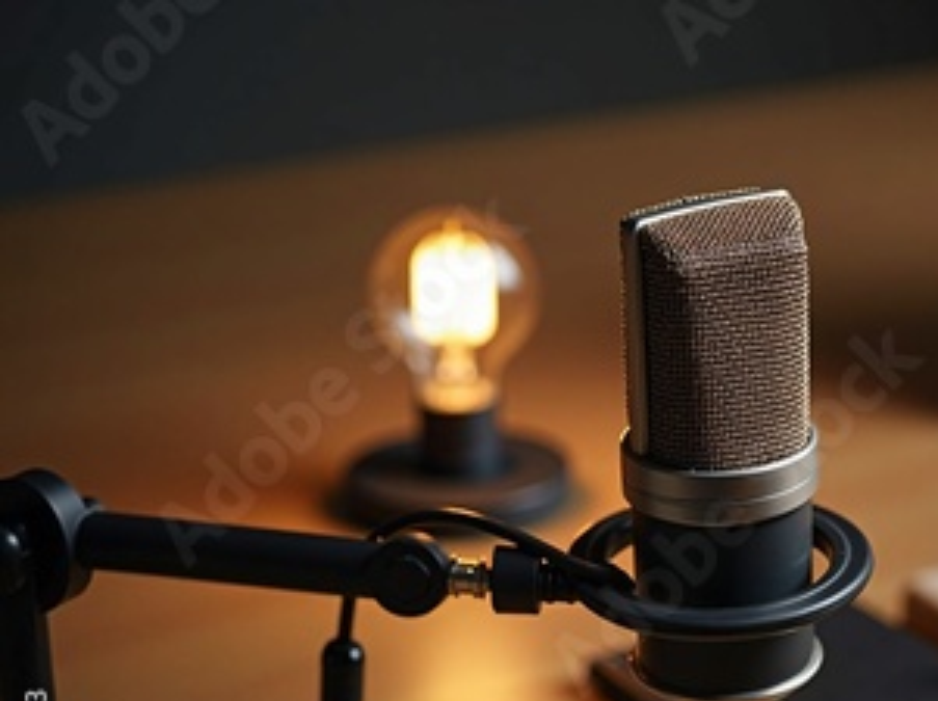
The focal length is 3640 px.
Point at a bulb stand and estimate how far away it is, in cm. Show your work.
Location: (456, 472)
Edges: (341, 487), (565, 465)
Span in the image = √((565 − 341)² + (487 − 465)²) = 225 px
Actual span ≈ 9.1 cm
Distance from the camera = focal length × actual span / span in the image = 3640 × 9.1 / 225 = 147.2 cm
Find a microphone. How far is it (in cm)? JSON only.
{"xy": [721, 465], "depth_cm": 103.8}
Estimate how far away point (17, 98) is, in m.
1.880
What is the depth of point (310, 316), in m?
1.663
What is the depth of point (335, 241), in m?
1.763
